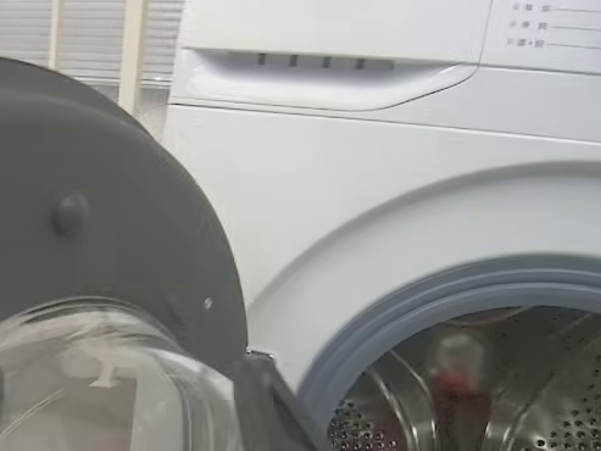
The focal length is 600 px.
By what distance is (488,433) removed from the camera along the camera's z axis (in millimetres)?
808

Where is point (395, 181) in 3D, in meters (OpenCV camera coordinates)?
(0.060, -0.028, 0.443)

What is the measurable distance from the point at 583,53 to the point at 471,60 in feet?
0.20

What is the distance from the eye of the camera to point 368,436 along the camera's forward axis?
2.775 feet

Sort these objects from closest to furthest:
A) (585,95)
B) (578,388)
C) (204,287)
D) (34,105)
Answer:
1. (34,105)
2. (204,287)
3. (585,95)
4. (578,388)

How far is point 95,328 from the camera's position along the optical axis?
8.64 inches

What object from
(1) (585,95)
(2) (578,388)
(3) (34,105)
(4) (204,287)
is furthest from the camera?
(2) (578,388)

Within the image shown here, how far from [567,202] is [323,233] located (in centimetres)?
15.1

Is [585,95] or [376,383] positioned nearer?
[585,95]

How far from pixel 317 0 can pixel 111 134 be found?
0.26 meters

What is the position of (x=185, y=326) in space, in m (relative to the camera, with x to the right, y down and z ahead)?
(-0.056, 0.051, 0.300)

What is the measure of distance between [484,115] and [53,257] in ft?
1.05

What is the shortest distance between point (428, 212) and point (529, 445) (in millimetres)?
496

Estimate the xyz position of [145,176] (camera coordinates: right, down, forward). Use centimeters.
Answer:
(-6.4, -2.1, 24.9)

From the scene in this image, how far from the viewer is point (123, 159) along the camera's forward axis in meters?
0.23

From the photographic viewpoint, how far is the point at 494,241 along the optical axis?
1.494ft

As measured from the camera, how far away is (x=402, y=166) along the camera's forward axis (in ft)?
1.45

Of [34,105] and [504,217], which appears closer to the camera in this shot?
[34,105]

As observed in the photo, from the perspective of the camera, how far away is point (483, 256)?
1.499ft

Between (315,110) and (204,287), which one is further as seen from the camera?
(315,110)

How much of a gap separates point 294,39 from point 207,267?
0.20 m

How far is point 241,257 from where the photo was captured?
0.45 meters

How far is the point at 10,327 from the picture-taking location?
177mm
